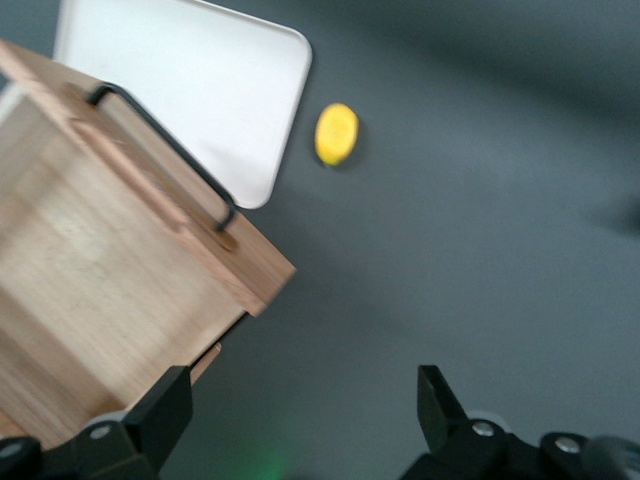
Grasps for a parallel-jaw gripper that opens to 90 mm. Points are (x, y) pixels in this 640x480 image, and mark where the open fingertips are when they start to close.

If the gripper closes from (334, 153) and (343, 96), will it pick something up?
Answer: No

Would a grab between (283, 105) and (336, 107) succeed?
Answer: No

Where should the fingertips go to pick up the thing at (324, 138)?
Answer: [[313, 135], [362, 138]]

